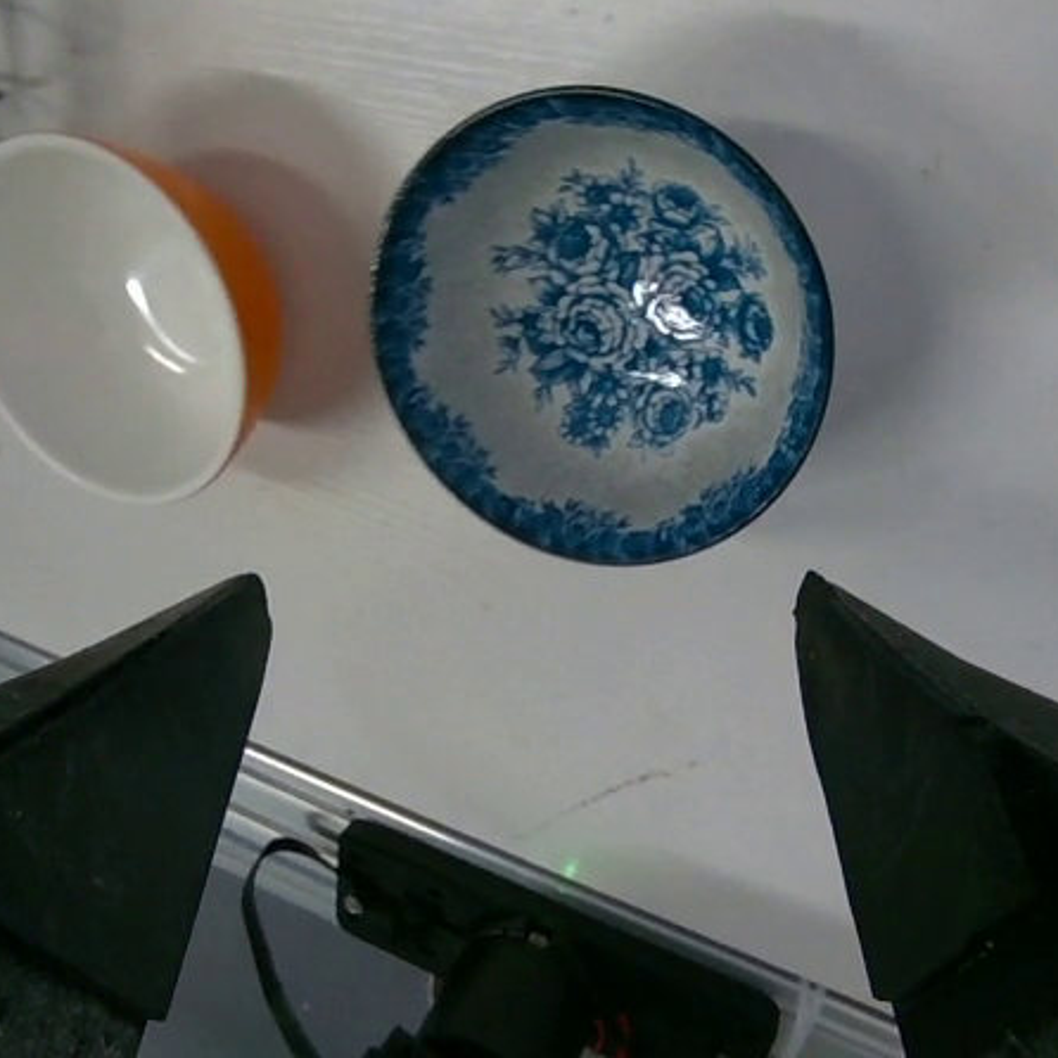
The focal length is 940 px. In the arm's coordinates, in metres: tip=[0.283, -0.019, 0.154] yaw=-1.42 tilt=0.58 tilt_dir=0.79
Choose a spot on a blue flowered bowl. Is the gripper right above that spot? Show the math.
Blue flowered bowl: pixel (606, 323)
Spot straight below the gripper: (718, 370)
Gap right in the picture ~ -0.035 m
Gap up in the picture ~ 0.009 m
Picture right, in the arm's axes = (cos(yaw), sin(yaw)) = (cos(-1.42), sin(-1.42)) = (0.150, -0.989)
Picture up, in the arm's axes = (-sin(yaw), cos(yaw)) = (0.989, 0.150)
Move = gap right * picture right + gap up * picture up = -0.035 * (0.150, -0.989) + 0.009 * (0.989, 0.150) = (0.004, 0.036) m
Goal = tip + move = (0.283, -0.019) + (0.004, 0.036) = (0.287, 0.017) m
Distance to move = sqrt(0.004**2 + 0.036**2) = 0.036 m
Lined up (within 0.02 m)? 0.036 >= 0.02, so no
